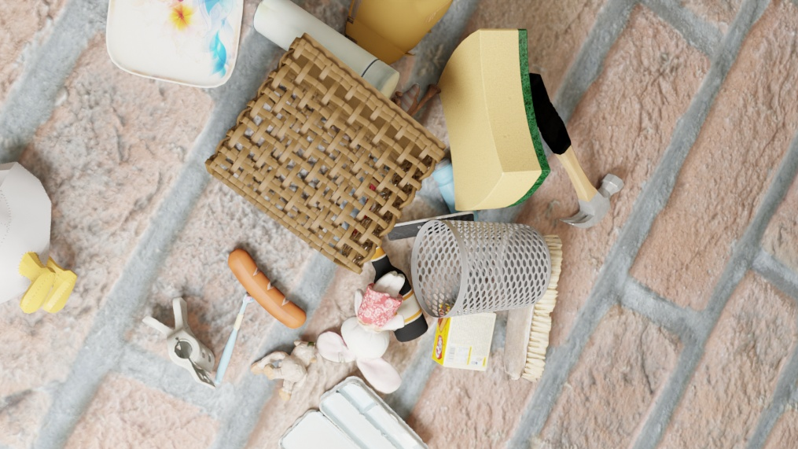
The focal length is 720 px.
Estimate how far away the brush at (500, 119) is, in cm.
111.7
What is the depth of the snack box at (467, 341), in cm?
125.8
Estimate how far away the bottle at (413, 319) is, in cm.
120.9
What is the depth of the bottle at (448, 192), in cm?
122.6
